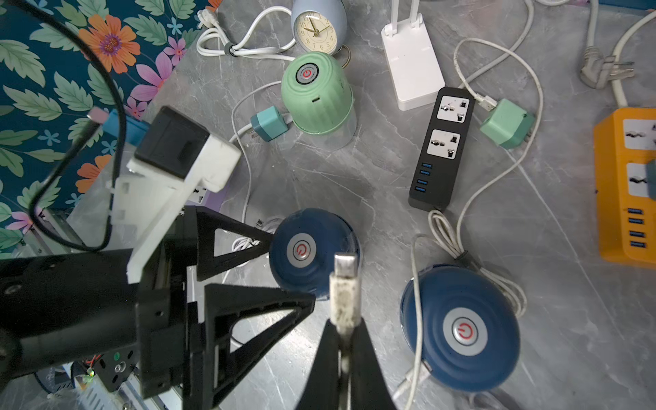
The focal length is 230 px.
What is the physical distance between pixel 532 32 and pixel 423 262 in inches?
13.84

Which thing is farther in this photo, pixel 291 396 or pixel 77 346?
pixel 291 396

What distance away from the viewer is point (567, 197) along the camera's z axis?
0.271 meters

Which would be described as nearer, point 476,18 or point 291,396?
point 291,396

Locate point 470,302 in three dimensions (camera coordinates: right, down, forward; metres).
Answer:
(0.098, 0.072, 0.171)

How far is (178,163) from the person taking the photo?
0.424 feet

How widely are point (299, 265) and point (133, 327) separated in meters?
0.118

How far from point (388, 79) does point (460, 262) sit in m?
0.280

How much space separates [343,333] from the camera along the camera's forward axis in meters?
0.080

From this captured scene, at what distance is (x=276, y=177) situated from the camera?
37.9 cm

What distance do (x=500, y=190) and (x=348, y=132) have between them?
211 millimetres

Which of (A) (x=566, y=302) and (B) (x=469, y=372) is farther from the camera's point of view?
(A) (x=566, y=302)

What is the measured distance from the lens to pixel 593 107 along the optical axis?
289 mm

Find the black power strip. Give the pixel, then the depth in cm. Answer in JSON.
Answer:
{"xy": [442, 149], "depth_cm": 29.1}

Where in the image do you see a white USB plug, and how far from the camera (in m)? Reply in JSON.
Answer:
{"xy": [344, 281], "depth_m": 0.077}

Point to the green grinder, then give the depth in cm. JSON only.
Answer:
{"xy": [317, 94], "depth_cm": 26.2}

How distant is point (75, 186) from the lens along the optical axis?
1.710 feet

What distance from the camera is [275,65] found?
45.0cm

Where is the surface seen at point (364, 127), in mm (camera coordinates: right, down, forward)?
(41, -106, 363)

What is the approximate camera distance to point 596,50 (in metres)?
0.297
